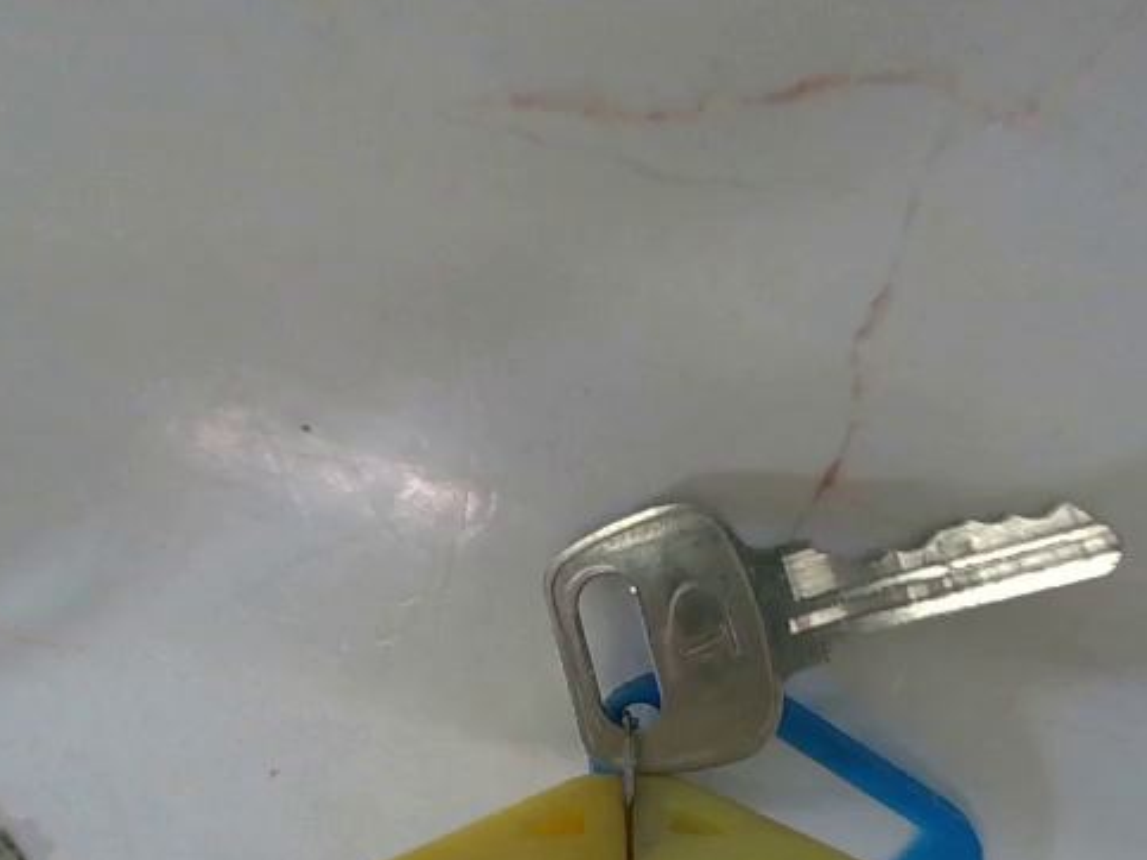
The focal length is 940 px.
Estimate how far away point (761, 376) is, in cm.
8.6
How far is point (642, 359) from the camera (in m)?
0.087
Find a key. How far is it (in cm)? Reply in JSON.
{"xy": [742, 616], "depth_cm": 9.2}
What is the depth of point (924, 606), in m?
0.093
